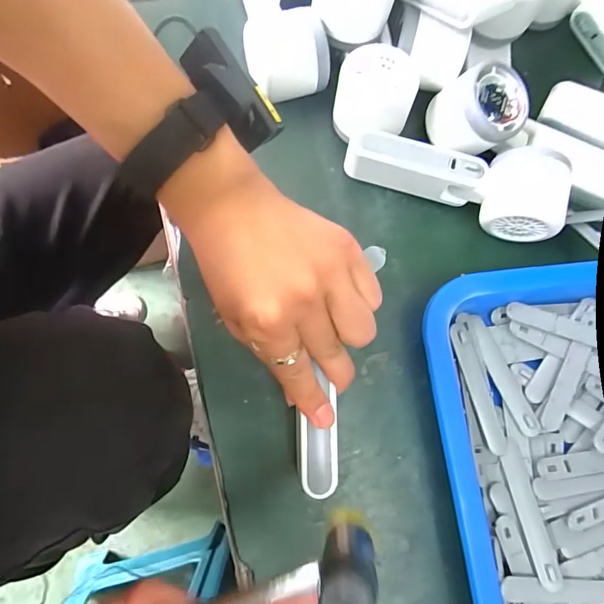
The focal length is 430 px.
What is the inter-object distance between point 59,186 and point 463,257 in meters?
0.456

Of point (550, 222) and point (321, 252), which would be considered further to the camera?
point (550, 222)

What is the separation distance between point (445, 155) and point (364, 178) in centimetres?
6.2

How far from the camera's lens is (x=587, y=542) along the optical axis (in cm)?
29.8

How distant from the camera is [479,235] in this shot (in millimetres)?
344

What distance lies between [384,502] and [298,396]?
114 millimetres

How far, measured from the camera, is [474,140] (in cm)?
32.4

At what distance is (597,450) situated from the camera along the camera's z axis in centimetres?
31.1

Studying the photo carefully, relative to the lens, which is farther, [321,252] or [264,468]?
[264,468]

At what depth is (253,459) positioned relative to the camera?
1.002ft

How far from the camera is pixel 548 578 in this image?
278mm

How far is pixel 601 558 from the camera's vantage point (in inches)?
11.68

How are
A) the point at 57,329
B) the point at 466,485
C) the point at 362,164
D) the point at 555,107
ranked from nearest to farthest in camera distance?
the point at 57,329
the point at 466,485
the point at 362,164
the point at 555,107

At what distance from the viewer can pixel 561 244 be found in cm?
32.7

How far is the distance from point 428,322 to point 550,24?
0.304 meters

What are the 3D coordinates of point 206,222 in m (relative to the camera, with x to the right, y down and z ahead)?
(-0.053, -0.044, 0.241)

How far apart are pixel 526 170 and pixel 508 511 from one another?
239mm

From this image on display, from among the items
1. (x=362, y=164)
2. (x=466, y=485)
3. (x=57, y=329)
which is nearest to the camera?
(x=57, y=329)

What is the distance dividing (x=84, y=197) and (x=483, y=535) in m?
0.534

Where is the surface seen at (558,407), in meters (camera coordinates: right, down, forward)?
(0.188, 0.078, 0.317)

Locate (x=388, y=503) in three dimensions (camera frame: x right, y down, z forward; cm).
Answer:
(6.1, 14.1, 30.4)

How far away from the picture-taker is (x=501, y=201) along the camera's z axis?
324 millimetres

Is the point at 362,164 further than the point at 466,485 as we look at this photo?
Yes
